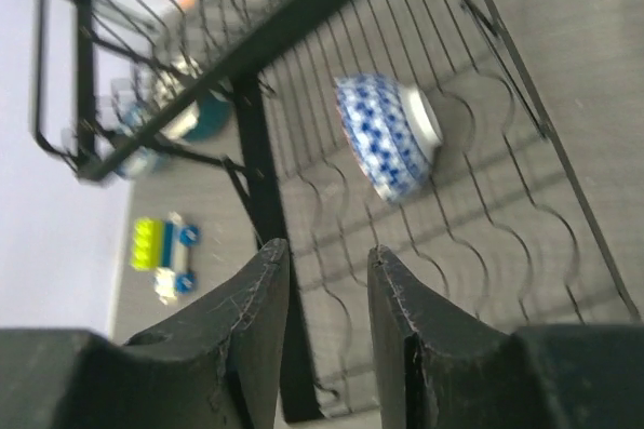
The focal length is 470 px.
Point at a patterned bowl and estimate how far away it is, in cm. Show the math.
Location: (390, 124)
Endpoints: (368, 73), (418, 189)
Size in the image = √((418 - 368)² + (189 - 73)²) = 126 px
Actual size ≈ 10.2 cm
Distance = focal length · actual size / size in the image = 470 · 10.2 / 126 = 38.0 cm
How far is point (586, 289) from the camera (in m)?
0.341
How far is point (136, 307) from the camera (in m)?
0.710
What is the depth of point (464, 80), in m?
0.428
